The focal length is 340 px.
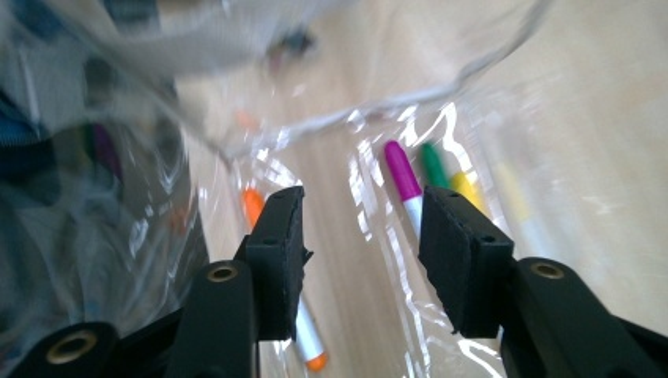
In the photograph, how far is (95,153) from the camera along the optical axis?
31.0cm

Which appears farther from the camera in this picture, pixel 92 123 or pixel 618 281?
pixel 92 123

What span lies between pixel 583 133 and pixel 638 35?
107 mm

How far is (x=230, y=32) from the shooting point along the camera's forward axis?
0.346 ft

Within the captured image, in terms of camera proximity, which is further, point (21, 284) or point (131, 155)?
point (131, 155)

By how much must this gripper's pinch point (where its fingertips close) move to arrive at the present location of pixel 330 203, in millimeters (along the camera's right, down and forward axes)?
(-11, 5, 147)

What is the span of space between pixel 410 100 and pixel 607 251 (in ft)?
0.620

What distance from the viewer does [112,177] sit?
0.304m

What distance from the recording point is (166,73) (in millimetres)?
107

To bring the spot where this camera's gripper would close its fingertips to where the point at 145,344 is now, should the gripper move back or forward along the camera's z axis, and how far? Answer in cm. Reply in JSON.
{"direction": "back", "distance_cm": 5.1}

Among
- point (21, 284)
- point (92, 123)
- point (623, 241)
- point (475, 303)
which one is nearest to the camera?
point (475, 303)

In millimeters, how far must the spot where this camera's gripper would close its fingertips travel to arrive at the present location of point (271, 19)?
71

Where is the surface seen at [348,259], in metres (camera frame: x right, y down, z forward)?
(0.012, 0.052, 0.252)

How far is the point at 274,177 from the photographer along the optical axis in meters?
0.262

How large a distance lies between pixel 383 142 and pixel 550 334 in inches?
8.86

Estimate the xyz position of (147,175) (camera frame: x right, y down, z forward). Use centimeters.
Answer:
(-15.5, -1.1, 28.4)

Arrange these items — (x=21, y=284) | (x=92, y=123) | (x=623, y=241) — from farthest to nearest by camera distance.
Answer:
(x=92, y=123)
(x=623, y=241)
(x=21, y=284)

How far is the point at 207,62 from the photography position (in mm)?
109

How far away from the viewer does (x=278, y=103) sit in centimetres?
27.4

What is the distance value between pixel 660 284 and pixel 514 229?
0.114 metres

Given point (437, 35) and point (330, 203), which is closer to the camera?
point (330, 203)

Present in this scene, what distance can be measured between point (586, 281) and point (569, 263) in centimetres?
1.7

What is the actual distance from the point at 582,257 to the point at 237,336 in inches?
11.38

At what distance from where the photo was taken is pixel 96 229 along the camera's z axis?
283mm

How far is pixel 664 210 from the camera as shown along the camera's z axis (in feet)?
0.870

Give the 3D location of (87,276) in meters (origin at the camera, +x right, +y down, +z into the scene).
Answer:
(-0.189, 0.068, 0.262)

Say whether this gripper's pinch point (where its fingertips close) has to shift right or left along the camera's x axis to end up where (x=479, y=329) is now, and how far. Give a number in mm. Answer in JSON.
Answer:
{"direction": "right", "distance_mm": 23}
